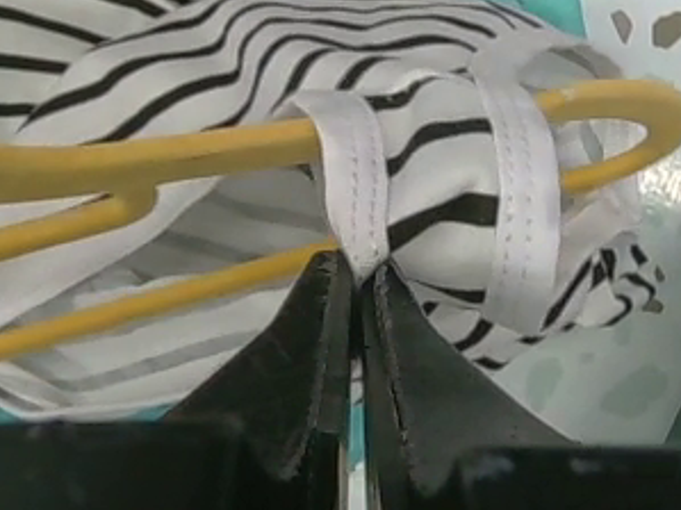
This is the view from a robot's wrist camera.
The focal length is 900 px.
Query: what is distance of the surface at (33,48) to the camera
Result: 318 millimeters
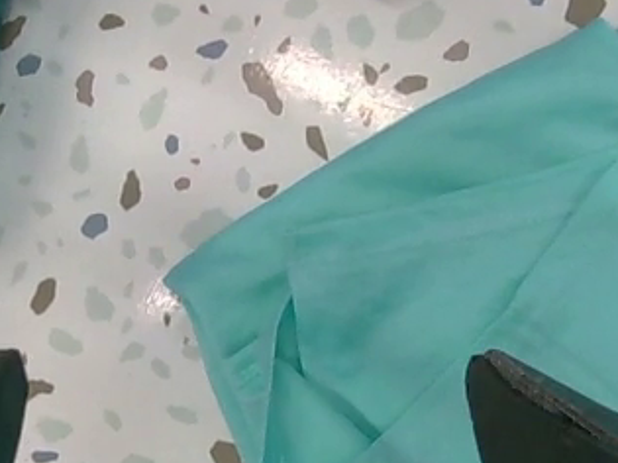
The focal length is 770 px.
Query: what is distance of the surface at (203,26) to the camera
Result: 377 millimeters
